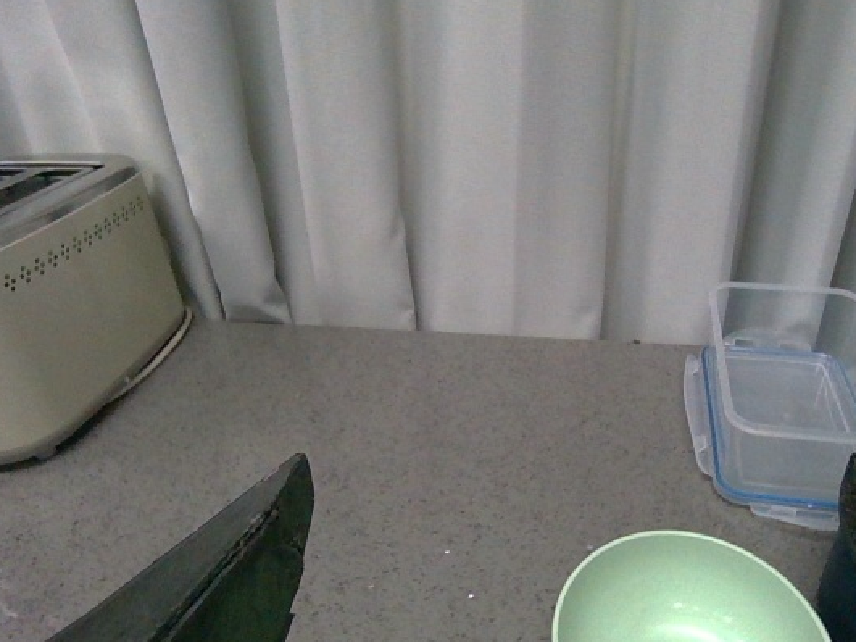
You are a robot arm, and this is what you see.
What lateral and vertical jog brings the TCP onto the line toward the green bowl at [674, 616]? Tell me briefly.
Answer:
Translate 3.3 inches right and 9.9 inches down.
how far is the green bowl in front of gripper along the direction its pointing
Tell me briefly.
Answer:
Looks like 6.1 inches.
